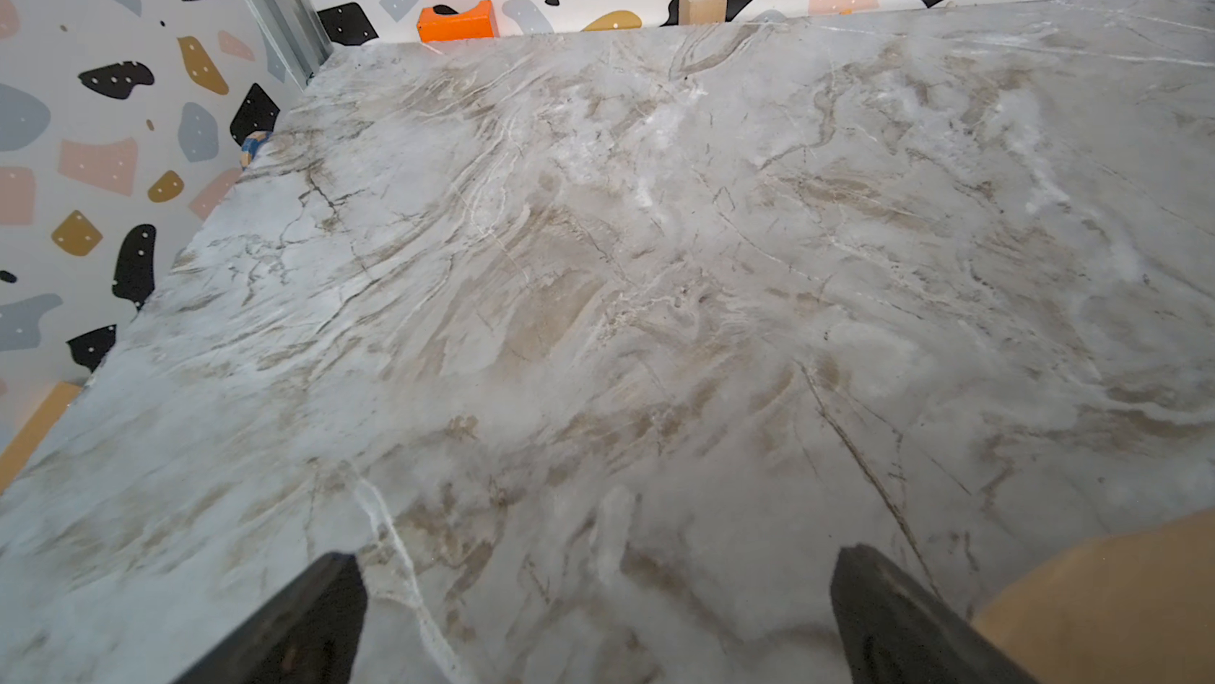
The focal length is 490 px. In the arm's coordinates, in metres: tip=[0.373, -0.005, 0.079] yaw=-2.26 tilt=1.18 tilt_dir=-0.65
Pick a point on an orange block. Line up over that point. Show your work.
Orange block: at (455, 22)
Spot straight below the gripper: (619, 634)
Gap right in the picture ≈ -0.120 m
Gap up in the picture ≈ 0.385 m
Picture right, in the arm's axes = (cos(yaw), sin(yaw)) = (cos(-2.26), sin(-2.26)) = (-0.636, -0.772)
Picture up, in the arm's axes = (-sin(yaw), cos(yaw)) = (0.772, -0.636)
Move = gap right × picture right + gap up × picture up = -0.120 × (-0.636, -0.772) + 0.385 × (0.772, -0.636) = (0.374, -0.152) m
Target = tip + move = (0.373, -0.005) + (0.374, -0.152) = (0.747, -0.157) m
Length of the move = √(0.374² + (-0.152)²) = 0.404 m
Lined up before moving (within 0.02 m)? 0.404 ≥ 0.02, so no
